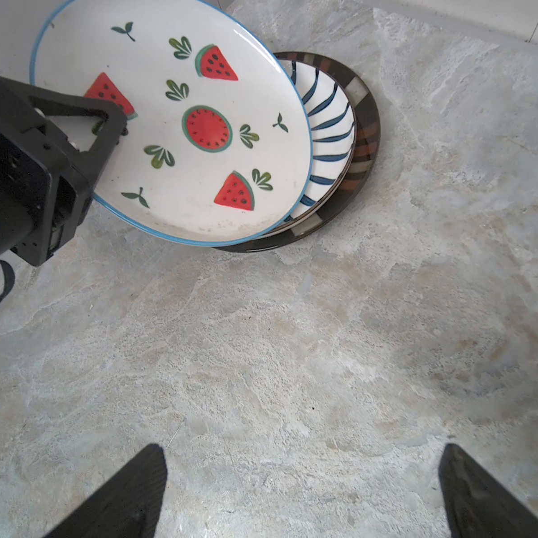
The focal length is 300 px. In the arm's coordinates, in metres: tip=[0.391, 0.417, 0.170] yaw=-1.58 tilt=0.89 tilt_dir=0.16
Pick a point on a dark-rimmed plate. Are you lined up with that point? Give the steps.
Dark-rimmed plate: pixel (364, 139)
Spot straight below the gripper: (331, 442)
Offset right in the picture ≈ 0.048 m
Offset up in the picture ≈ 0.237 m
Picture right, in the arm's axes = (cos(yaw), sin(yaw)) = (cos(-1.58), sin(-1.58)) = (-0.009, -1.000)
Picture up, in the arm's axes = (-sin(yaw), cos(yaw)) = (1.000, -0.009)
Move = offset right × picture right + offset up × picture up = 0.048 × (-0.009, -1.000) + 0.237 × (1.000, -0.009) = (0.237, -0.050) m
Target = tip + move = (0.391, 0.417) + (0.237, -0.050) = (0.628, 0.367) m
Length of the move = √(0.237² + (-0.050)²) = 0.242 m
Lined up (within 0.02 m)? 0.242 ≥ 0.02, so no
